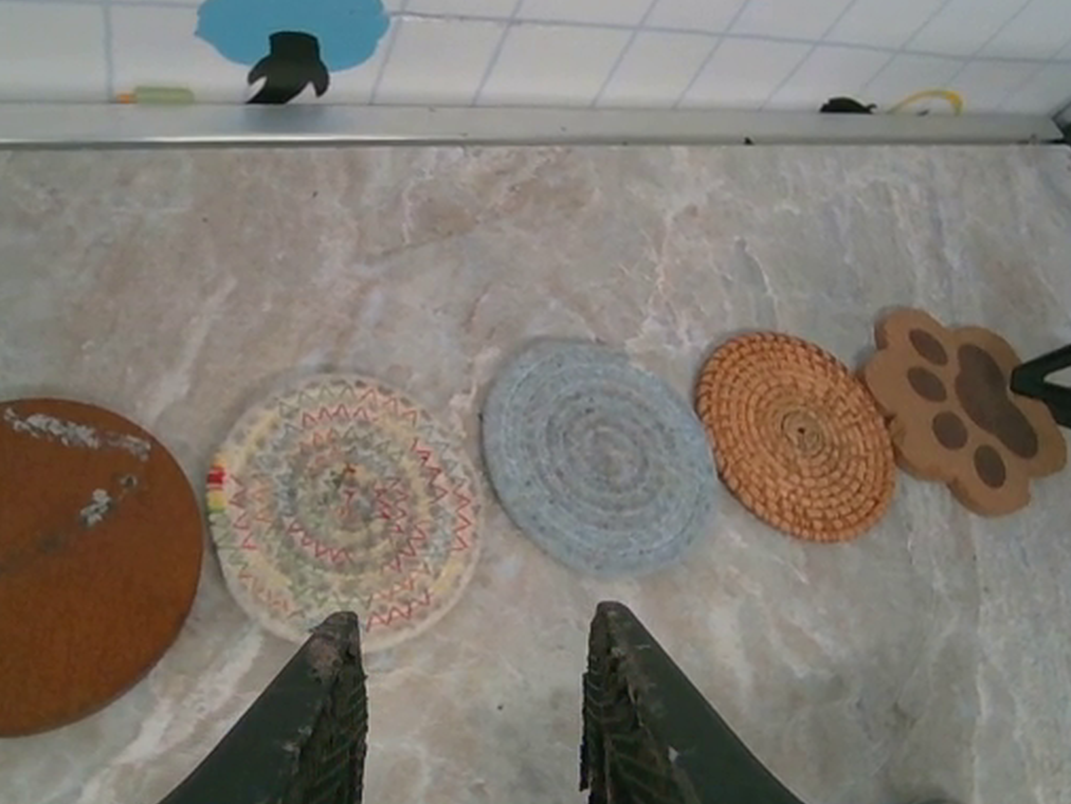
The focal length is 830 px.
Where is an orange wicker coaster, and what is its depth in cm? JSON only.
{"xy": [794, 426], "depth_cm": 39.5}
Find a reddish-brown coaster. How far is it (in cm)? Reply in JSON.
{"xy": [13, 563], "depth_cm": 26.3}
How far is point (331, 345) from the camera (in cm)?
34.9
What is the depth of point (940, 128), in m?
0.603
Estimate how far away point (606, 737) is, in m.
0.084
